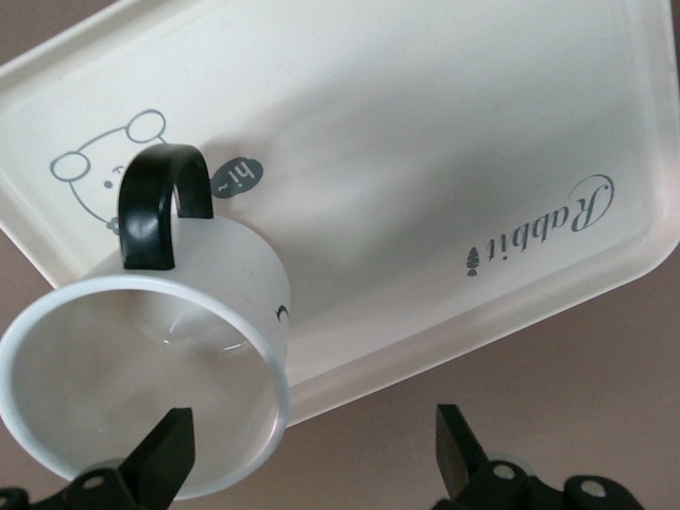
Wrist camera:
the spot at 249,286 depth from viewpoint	6 inches
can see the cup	yes
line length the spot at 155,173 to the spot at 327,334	5 inches
